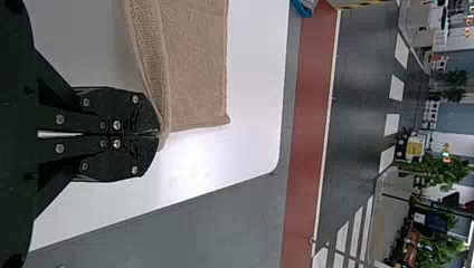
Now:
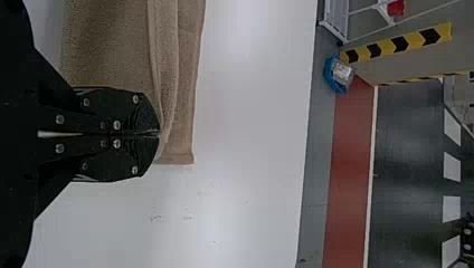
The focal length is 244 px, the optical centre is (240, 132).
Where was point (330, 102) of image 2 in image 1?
[296, 26]
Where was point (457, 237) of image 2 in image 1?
[393, 147]
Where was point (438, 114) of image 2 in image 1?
[392, 38]
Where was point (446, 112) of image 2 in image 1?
[399, 36]
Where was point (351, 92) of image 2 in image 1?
[316, 16]
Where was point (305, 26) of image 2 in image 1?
out of view
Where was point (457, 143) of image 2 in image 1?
[404, 66]
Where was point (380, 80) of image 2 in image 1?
[343, 4]
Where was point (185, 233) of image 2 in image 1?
[198, 136]
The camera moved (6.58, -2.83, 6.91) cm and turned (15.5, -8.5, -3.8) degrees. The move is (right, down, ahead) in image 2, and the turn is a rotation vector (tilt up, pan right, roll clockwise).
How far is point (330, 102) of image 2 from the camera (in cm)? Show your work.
Match in image 1: (296, 26)
Lens distortion: small
Corrected for the turn = (296, 26) rotated by (-15.5, 8.5, 3.8) degrees = (335, 100)
Shift in x = 335 − 330 = 5 px, too small to triangulate
Depth ≈ 215.3 cm
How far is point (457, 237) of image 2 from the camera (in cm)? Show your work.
Match in image 1: (393, 147)
Lens distortion: small
Corrected for the turn = (393, 147) rotated by (-15.5, 8.5, 3.8) degrees = (458, 236)
Shift in x = 458 − 457 = 1 px, too small to triangulate
Depth ≈ 600.2 cm
